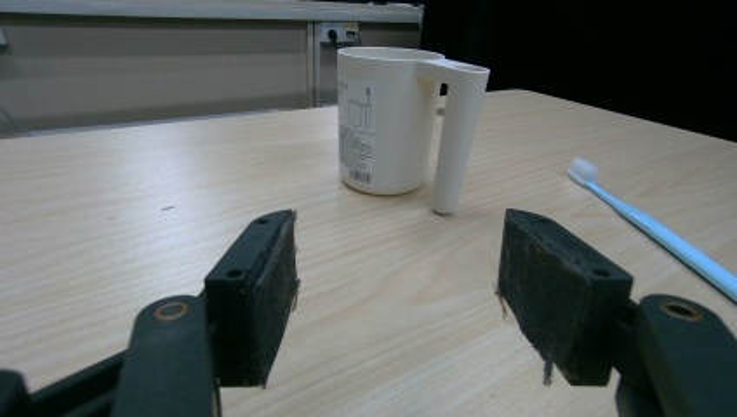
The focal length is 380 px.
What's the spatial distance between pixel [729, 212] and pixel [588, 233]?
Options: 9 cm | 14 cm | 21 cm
14 cm
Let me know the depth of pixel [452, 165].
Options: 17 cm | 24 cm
24 cm
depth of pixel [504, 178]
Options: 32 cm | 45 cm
32 cm
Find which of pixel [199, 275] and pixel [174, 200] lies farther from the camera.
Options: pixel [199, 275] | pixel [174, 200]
pixel [174, 200]
